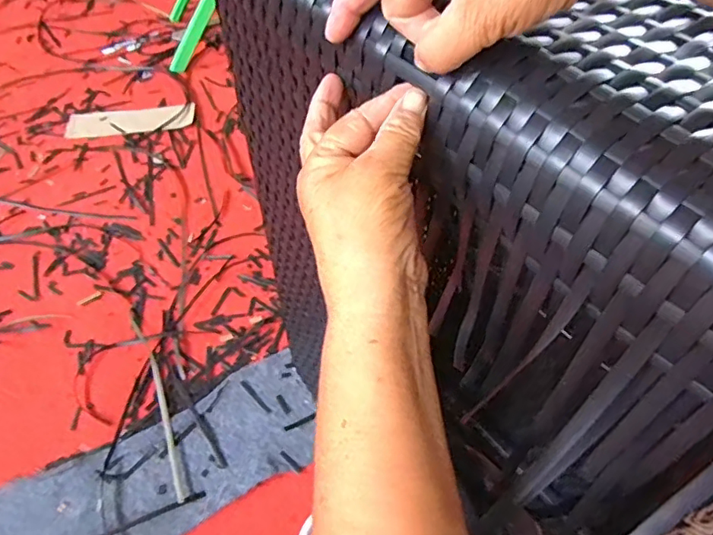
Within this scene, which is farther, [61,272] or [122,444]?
[61,272]

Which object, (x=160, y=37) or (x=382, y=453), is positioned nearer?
(x=382, y=453)

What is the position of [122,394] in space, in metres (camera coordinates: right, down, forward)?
(-0.382, 0.207, 0.888)

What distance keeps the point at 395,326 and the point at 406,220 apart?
5.1 centimetres

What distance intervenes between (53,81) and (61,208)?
0.535 metres

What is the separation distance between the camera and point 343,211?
0.253 metres

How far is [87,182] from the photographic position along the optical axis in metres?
1.212

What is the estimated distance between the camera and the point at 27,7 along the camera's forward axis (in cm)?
173.2

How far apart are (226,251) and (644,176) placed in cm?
94.1

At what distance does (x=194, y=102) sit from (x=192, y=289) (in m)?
0.598

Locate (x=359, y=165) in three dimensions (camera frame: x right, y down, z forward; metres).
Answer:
(0.002, -0.049, 0.261)

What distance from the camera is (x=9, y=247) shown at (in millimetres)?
1085

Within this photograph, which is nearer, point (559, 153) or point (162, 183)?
point (559, 153)

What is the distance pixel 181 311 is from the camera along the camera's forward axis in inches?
38.97

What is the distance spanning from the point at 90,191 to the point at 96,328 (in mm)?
382

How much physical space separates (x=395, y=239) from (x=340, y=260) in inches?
1.08

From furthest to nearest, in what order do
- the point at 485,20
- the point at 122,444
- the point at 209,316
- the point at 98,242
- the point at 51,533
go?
the point at 98,242
the point at 209,316
the point at 122,444
the point at 51,533
the point at 485,20

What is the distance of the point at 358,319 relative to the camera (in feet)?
0.804

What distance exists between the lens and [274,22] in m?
0.373

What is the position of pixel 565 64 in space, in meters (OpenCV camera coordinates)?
(0.097, -0.094, 0.252)

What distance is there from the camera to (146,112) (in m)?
1.373

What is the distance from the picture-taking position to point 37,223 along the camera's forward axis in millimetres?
1125

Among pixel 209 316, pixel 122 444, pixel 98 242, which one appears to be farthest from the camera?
pixel 98 242
